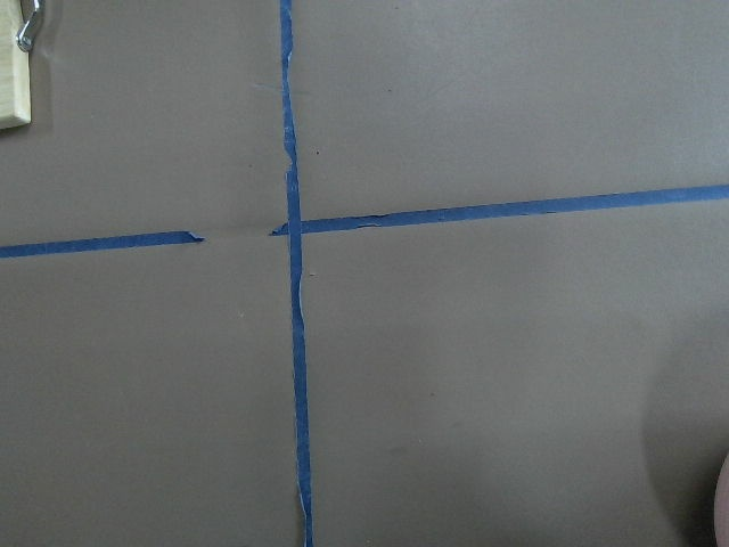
the surface at column 557, row 94 depth value - 15.5 inches.
the surface at column 160, row 38 camera distance - 17.2 inches.
the surface at column 265, row 92 depth from viewpoint - 16.6 inches.
the surface at column 656, row 340 distance to camera - 14.6 inches.
